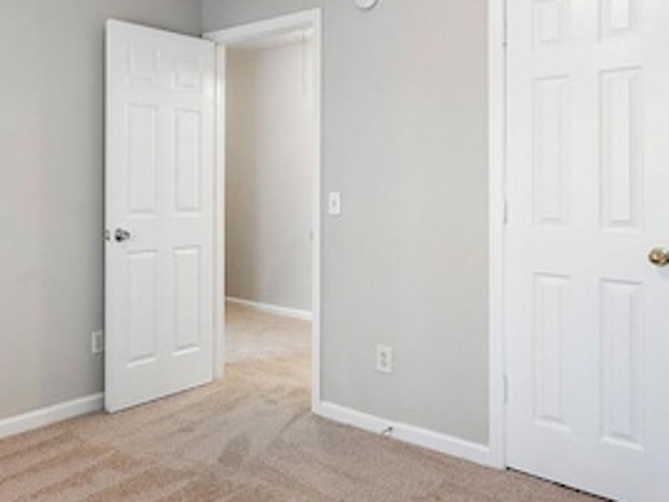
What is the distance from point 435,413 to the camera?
3.27 metres

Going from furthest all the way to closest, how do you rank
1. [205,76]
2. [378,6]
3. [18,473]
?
[205,76]
[378,6]
[18,473]

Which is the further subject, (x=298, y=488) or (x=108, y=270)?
(x=108, y=270)

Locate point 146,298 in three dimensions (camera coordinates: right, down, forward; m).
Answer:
(-1.08, 0.26, 3.65)

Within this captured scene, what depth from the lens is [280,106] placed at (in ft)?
20.5

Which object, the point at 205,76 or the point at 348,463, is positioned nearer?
the point at 348,463

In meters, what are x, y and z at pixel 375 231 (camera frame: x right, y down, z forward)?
(0.17, -0.11, 3.38)

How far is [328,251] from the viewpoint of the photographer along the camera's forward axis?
356cm

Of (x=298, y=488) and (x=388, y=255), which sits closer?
(x=298, y=488)

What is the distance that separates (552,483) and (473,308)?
74cm

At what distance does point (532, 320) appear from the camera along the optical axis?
2.99 metres

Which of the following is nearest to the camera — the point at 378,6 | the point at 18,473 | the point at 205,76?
the point at 18,473

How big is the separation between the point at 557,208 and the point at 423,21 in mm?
1040

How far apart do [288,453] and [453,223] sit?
1277 mm

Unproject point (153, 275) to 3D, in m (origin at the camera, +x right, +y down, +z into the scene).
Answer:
(-1.05, 0.14, 3.68)

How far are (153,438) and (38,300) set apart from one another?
89cm

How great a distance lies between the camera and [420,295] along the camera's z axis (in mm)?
3266

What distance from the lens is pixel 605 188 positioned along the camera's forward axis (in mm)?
2796

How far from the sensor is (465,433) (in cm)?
319

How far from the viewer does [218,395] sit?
386 centimetres

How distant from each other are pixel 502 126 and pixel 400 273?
842 mm

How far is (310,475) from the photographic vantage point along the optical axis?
290cm

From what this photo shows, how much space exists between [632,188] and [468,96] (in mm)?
752
